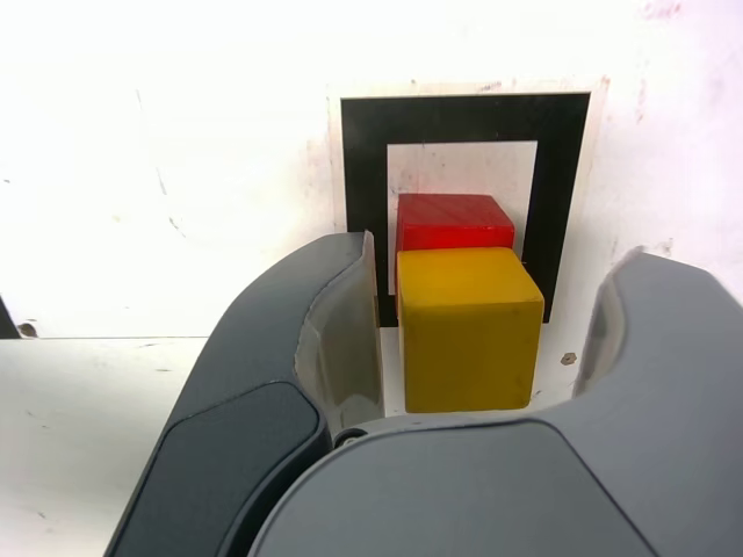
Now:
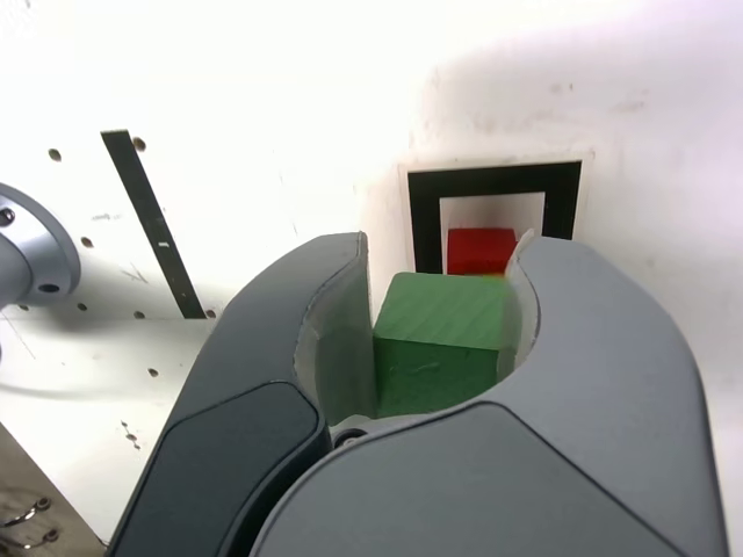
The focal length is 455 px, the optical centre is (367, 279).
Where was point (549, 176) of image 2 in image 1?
[544, 116]
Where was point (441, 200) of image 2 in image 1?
[390, 147]
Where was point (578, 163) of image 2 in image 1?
[586, 96]
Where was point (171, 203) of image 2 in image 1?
out of view
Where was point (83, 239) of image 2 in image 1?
out of view
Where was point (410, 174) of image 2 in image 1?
[344, 103]
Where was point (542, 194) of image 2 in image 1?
[533, 144]
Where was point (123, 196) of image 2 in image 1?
out of view
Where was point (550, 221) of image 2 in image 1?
[542, 184]
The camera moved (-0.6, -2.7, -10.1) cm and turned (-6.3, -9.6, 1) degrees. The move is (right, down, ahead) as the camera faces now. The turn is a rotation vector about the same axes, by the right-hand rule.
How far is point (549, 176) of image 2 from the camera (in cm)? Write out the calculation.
Same point in image 1: (544, 116)
Lens distortion: small
Without the rotation = (544, 116) rotated by (6.3, 9.6, -1) degrees = (647, 35)
Shift in y = 35 - 176 = -141 px
Pixels from centre = 35 - 279 = -244 px
Depth = (focal length · move down - pixels from centre · move ahead) / shift = (455 · (-2.7) - (-244) · (-10.1)) / (-141) = (-1228.5 - 2464.4) / (-141) = -3692.9 / (-141) = 26.2 cm
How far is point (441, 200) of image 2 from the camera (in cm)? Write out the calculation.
Same point in image 1: (390, 147)
Lens distortion: small
Without the rotation = (390, 147) rotated by (6.3, 9.6, -1) degrees = (467, 86)
Shift in y = 86 - 200 = -114 px
Pixels from centre = 86 - 279 = -193 px
Depth = (focal length · move down - pixels from centre · move ahead) / shift = (455 · (-2.7) - (-193) · (-10.1)) / (-114) = (-1228.5 - 1949.3) / (-114) = -3177.8 / (-114) = 27.9 cm
